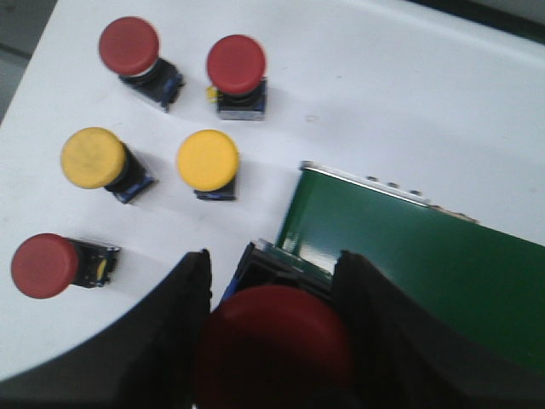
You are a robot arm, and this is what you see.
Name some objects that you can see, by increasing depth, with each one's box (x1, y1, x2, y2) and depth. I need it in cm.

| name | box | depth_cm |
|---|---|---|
| green tray | [276, 162, 545, 373] | 24.8 |
| yellow cylinder | [177, 130, 239, 192] | 25.3 |
| yellow cylinder | [61, 127, 126, 189] | 25.3 |

